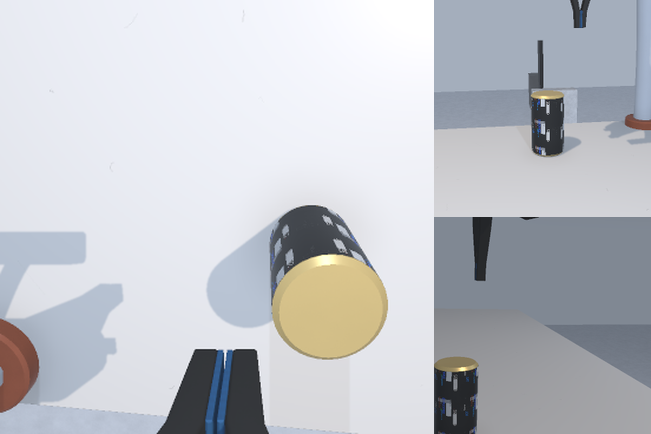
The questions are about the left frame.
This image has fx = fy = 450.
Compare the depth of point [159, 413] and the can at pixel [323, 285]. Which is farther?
It's point [159, 413].
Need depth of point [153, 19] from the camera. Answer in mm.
Maybe 330 millimeters.
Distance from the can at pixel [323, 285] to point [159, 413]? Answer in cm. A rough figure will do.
Close to 26 centimeters.
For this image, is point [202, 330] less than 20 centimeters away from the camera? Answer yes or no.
No.
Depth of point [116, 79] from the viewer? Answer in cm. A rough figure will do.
Approximately 34 centimeters.
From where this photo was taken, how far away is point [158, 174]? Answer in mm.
360 millimeters.
